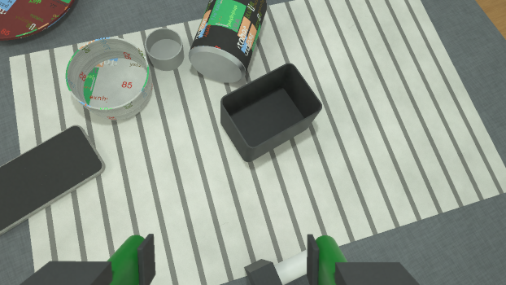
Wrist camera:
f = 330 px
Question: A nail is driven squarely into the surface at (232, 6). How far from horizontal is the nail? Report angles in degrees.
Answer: Approximately 90°.

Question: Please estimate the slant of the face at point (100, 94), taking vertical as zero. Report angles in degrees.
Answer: Approximately 90°.

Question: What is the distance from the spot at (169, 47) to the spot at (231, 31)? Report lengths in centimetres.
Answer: Approximately 10.6 cm.

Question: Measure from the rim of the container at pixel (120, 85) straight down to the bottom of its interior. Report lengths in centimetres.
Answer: Approximately 3.9 cm.

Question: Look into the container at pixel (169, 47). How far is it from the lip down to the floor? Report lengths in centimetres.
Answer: Approximately 2.2 cm.

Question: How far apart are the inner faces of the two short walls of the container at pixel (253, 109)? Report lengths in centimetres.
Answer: Approximately 9.7 cm.

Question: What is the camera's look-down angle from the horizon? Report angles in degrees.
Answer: Approximately 72°.

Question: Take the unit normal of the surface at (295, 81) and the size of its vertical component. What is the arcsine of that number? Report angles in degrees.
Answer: Approximately 0°.

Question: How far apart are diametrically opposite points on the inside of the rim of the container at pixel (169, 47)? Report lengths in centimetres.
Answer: Approximately 4.4 cm.

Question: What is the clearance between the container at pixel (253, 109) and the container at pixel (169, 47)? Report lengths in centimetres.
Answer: Approximately 9.2 cm.

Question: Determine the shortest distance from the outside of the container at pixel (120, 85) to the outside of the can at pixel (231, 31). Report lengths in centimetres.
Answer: Approximately 4.9 cm.

